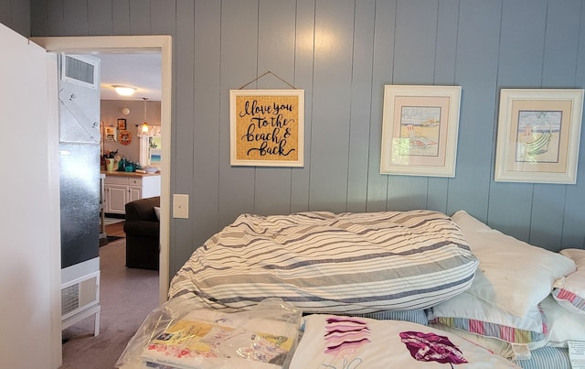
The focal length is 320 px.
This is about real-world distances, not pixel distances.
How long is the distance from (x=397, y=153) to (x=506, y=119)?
1.65 ft

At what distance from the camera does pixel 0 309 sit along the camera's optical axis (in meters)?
1.50

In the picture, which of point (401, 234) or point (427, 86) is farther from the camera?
point (427, 86)

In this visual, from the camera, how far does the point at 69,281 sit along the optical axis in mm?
2111

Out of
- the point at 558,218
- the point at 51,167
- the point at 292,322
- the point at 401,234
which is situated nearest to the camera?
the point at 292,322

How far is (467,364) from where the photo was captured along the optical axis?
74cm

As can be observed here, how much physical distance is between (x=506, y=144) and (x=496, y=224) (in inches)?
14.7

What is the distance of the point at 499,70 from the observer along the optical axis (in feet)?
4.77

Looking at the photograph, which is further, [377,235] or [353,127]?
[353,127]

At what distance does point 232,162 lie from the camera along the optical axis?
5.27 ft

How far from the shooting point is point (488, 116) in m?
1.47

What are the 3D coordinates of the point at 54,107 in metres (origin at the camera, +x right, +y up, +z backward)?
(-1.34, 0.43, -1.81)

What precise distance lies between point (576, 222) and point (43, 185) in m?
2.64

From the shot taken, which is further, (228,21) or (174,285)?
(228,21)

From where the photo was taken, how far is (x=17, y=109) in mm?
1552

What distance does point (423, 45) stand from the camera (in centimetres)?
148

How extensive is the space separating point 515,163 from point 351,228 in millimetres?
868

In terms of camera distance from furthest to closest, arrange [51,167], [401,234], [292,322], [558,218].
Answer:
[51,167], [558,218], [401,234], [292,322]

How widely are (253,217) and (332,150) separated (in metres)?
0.49

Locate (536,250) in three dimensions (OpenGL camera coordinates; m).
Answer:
(0.88, -0.24, -1.16)

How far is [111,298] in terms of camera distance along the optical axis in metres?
2.98

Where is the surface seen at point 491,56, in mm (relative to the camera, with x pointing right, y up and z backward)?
(897, 577, -1455)

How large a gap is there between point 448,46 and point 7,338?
2.47 meters
